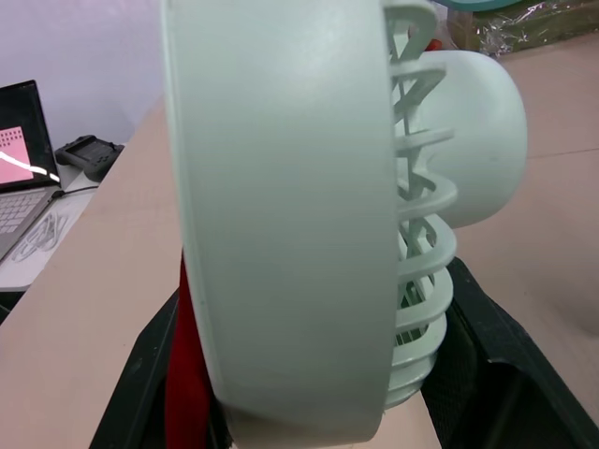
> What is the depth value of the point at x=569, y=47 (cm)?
about 44.3 cm
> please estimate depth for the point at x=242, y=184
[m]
about 0.057 m
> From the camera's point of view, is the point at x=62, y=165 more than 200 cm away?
no
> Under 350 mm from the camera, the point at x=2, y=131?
no
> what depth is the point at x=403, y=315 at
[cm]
about 6.2 cm
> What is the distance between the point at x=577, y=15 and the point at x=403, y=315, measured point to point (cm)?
about 55.8 cm
